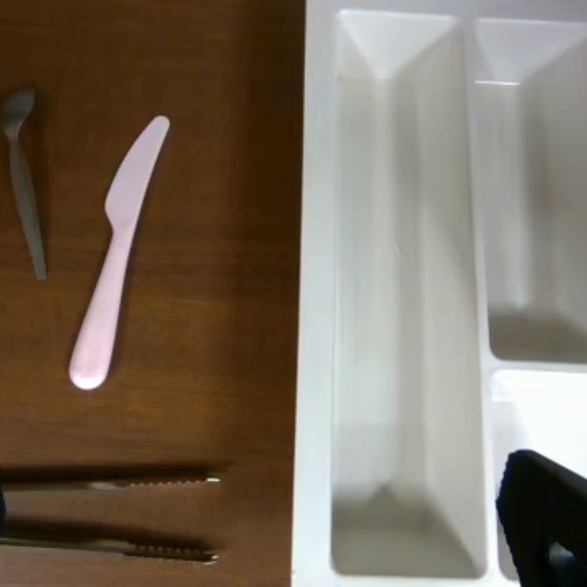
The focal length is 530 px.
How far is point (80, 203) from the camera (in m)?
0.323
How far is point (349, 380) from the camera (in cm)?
30.3
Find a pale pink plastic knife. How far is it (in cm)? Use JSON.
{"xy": [92, 356], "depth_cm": 29.9}
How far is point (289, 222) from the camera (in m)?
0.323
